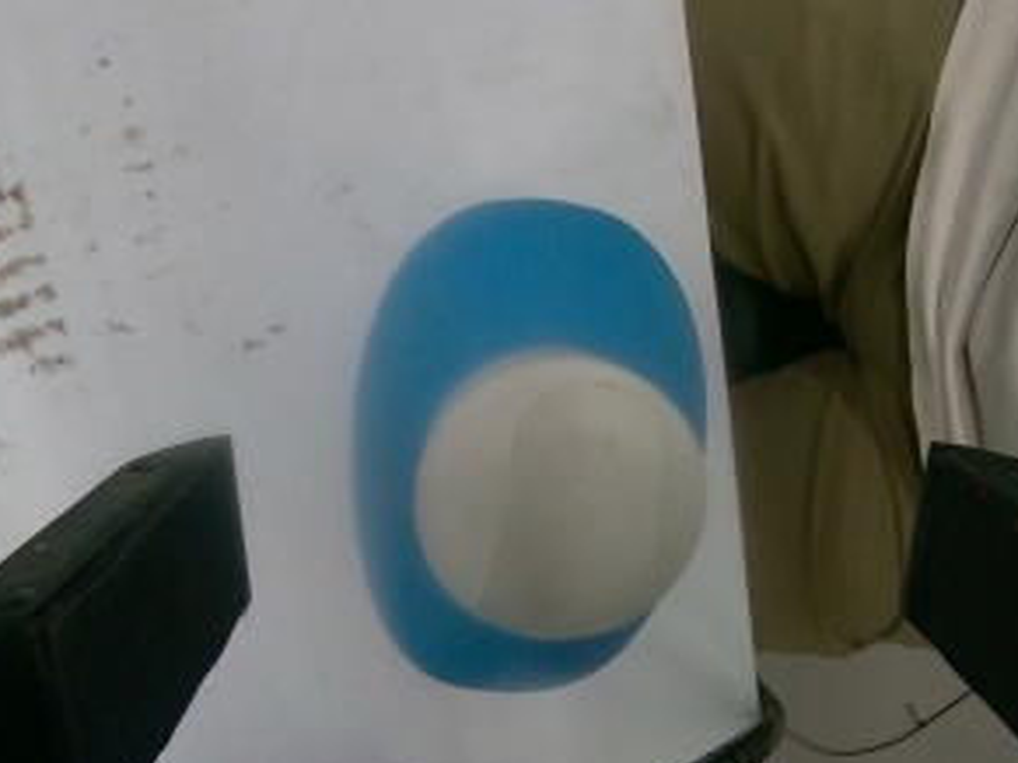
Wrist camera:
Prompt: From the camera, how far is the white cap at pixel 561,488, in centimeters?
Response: Its depth is about 7.5 cm.

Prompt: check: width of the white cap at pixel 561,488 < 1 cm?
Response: no

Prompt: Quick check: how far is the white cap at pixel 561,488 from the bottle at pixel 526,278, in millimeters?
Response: It comes to 36 mm.

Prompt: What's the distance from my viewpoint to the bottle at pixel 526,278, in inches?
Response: I'd estimate 4.0 in.

